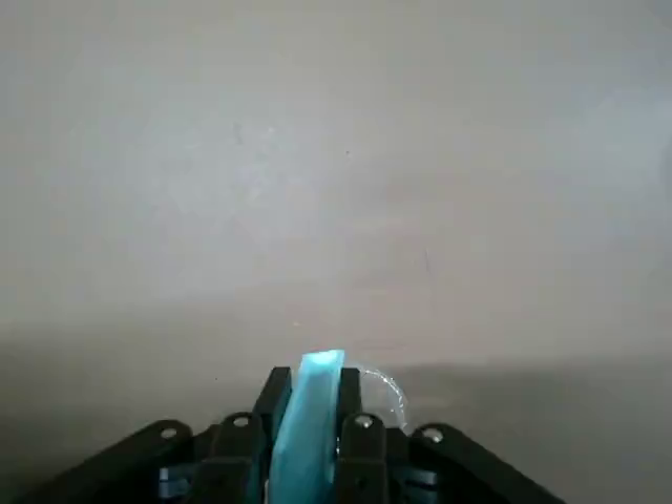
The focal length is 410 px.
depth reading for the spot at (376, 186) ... 370 mm
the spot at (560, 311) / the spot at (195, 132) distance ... 371 mm
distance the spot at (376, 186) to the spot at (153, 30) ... 263 mm
